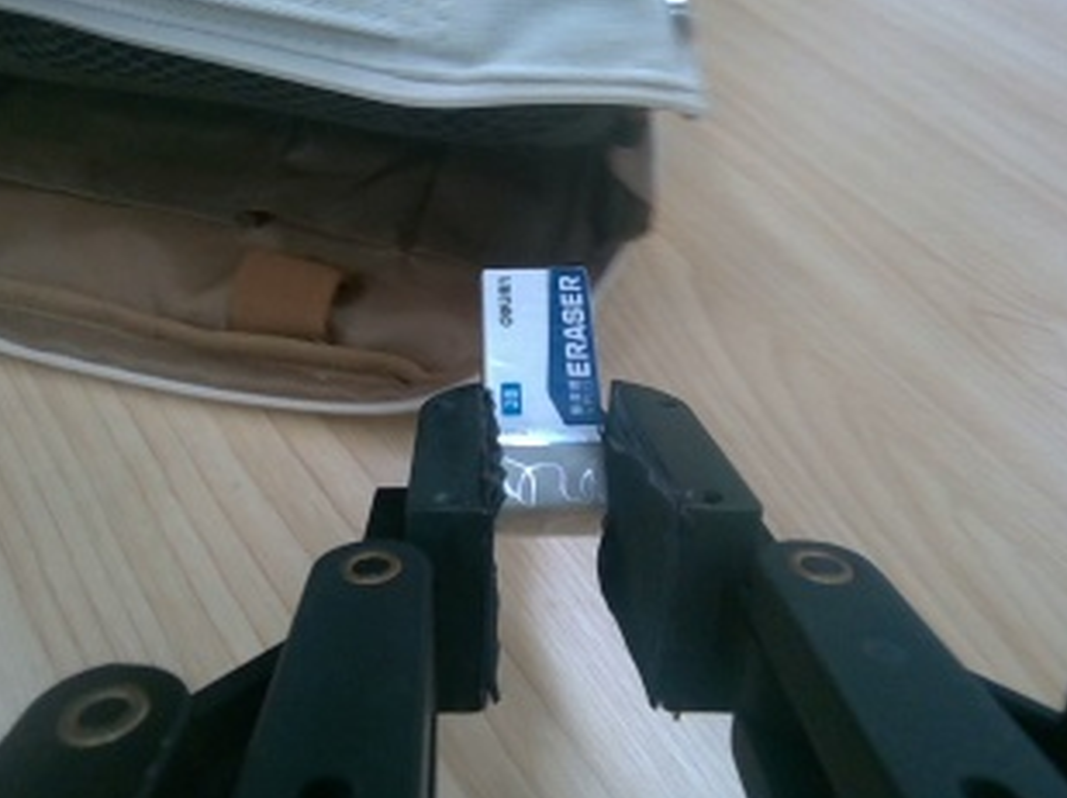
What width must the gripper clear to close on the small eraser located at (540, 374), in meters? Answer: 0.014
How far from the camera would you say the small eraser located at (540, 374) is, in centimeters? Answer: 9.9
